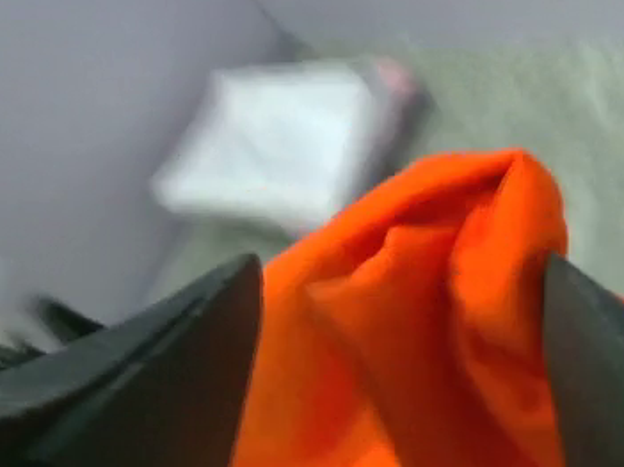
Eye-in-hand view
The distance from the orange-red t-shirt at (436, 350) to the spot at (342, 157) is 57.3 centimetres.
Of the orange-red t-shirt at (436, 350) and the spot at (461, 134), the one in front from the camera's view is the orange-red t-shirt at (436, 350).
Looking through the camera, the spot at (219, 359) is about 12.7 centimetres away.
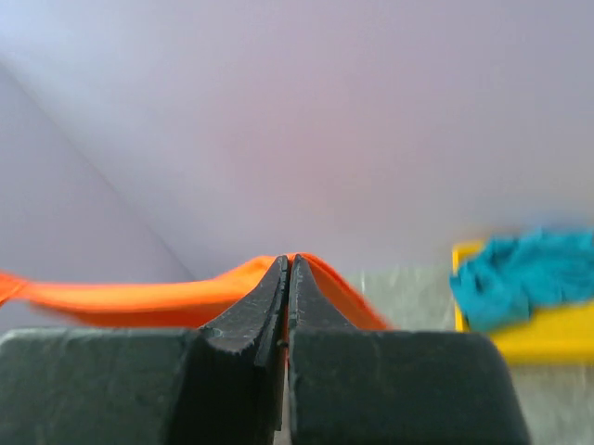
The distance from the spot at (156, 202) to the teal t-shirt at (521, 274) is 88.8 centimetres.
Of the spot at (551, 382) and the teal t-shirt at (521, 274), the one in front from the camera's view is the spot at (551, 382).
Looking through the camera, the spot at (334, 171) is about 76.8 centimetres away.
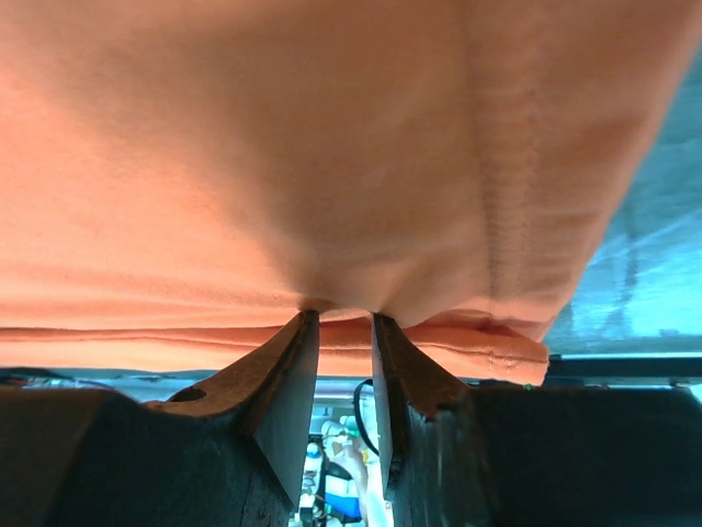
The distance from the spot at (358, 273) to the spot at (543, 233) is 4.6 centimetres.
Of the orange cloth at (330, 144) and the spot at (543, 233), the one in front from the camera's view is the orange cloth at (330, 144).
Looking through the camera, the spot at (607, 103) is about 5.0 centimetres away.
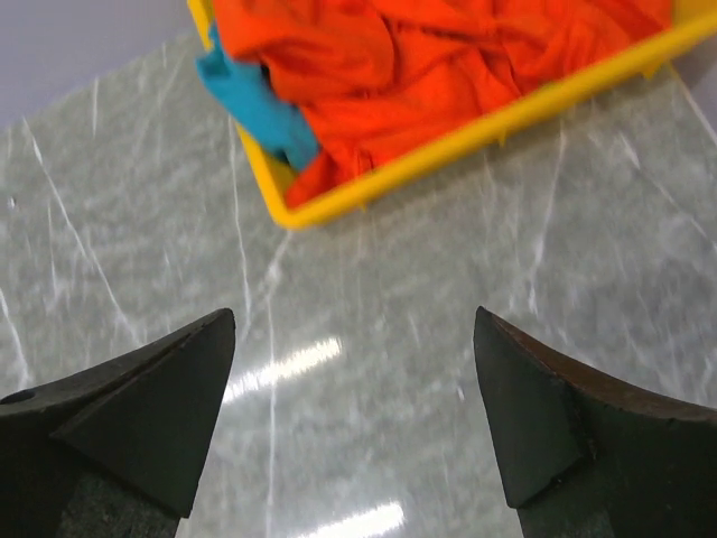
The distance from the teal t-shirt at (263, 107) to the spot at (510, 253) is 22.4 centimetres.
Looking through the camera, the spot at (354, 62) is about 32.6 centimetres away.
